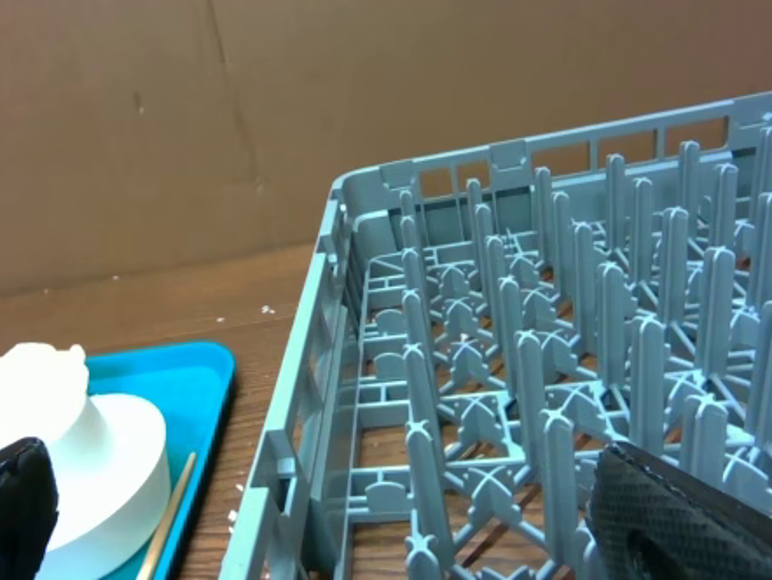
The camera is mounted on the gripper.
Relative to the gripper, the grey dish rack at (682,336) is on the right.
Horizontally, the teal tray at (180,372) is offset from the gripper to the left.
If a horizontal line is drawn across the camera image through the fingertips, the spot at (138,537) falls below it.
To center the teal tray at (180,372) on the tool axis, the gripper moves 11.8 centimeters to the left and 20.4 centimeters down.
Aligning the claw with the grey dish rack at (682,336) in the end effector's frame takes 22.4 centimeters to the right and 11.6 centimeters down.
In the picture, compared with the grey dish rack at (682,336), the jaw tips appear lower.
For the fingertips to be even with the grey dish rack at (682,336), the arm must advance 23.1 centimeters.
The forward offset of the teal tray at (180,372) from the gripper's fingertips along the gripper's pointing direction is 31.3 centimeters.
